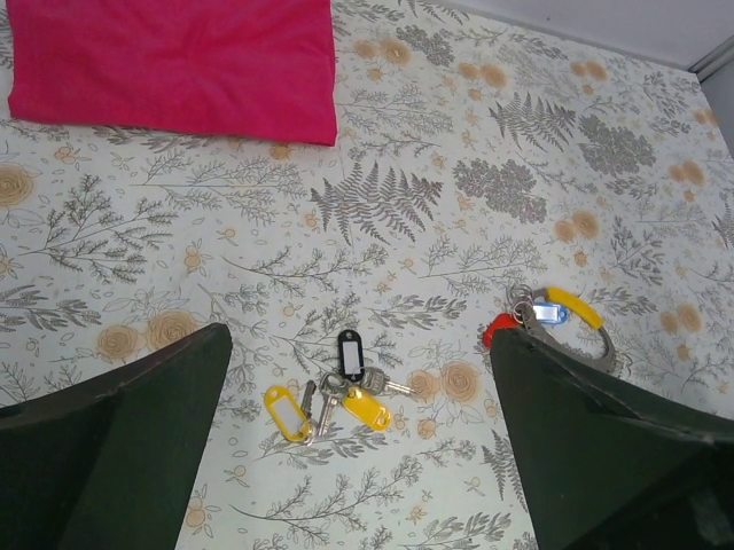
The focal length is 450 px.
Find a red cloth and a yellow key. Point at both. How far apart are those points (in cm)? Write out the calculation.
Red cloth: at (243, 68), depth ≈ 44.9 cm
Yellow key: at (360, 403), depth ≈ 38.7 cm
Difference in the image plane ≈ 34.4 cm
Depth difference = 44.9 - 38.7 = 6.2 cm
Straight-line distance = sqrt(difference in the image plane^2 + depth difference^2) = sqrt(34.4^2 + 6.2^2) = 35.0 cm
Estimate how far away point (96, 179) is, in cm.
38.1
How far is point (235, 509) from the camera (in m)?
0.331
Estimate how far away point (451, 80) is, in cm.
57.7
